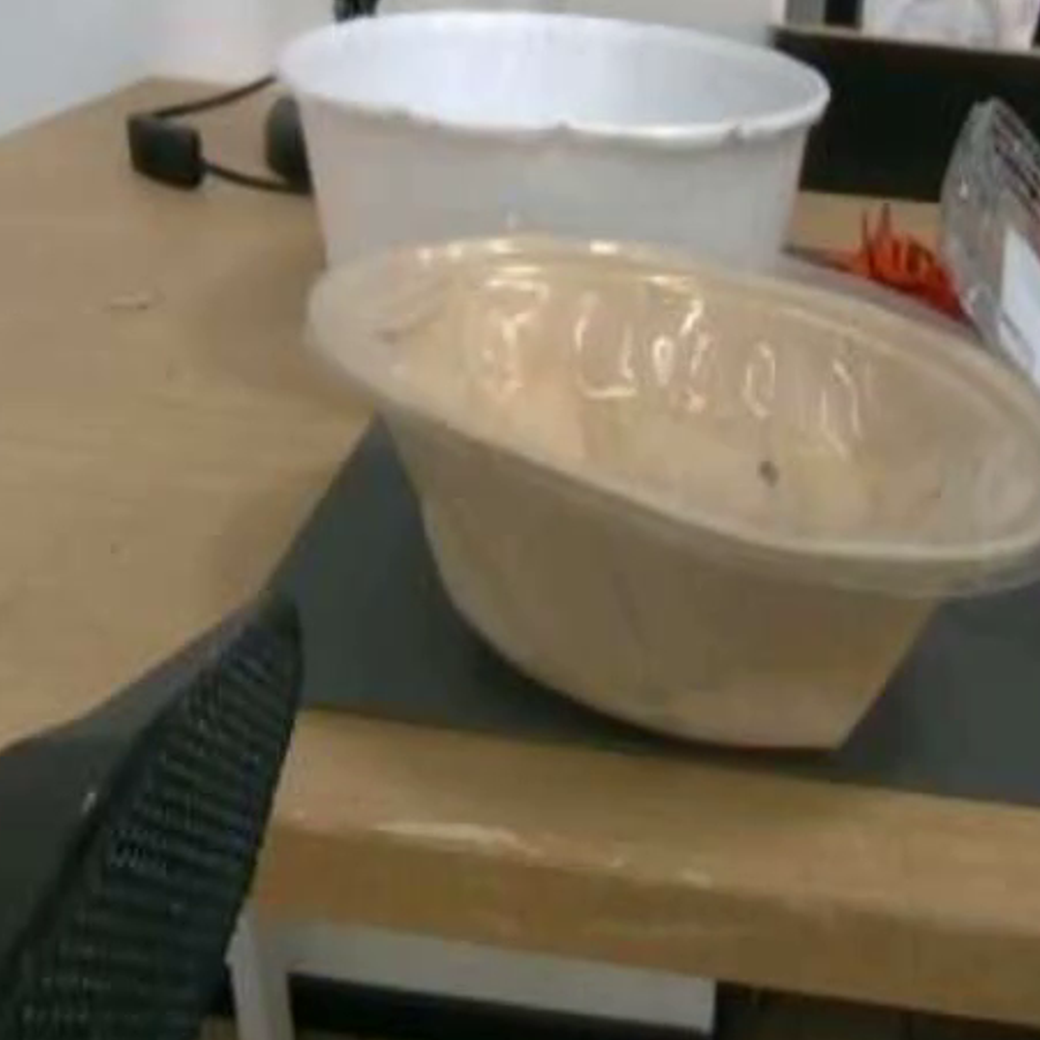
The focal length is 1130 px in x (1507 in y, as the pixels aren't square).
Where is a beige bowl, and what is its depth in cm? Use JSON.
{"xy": [752, 476], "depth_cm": 31.8}
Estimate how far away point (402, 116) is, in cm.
35.8
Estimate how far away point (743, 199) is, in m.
0.392
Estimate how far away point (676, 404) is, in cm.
33.1
